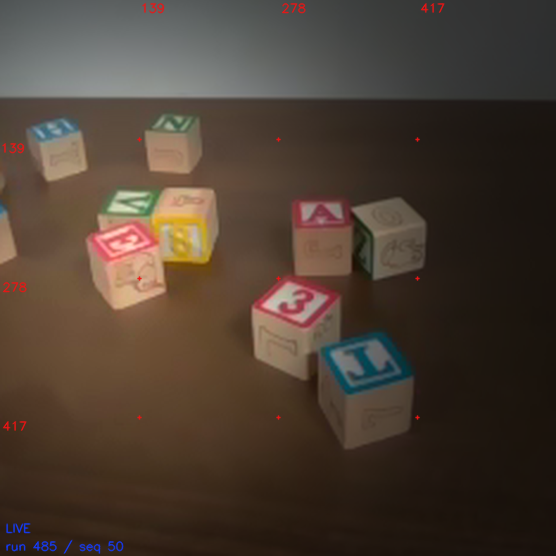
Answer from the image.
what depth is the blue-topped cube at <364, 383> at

Approx. 300 mm

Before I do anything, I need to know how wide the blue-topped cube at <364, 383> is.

Approx. 41 mm

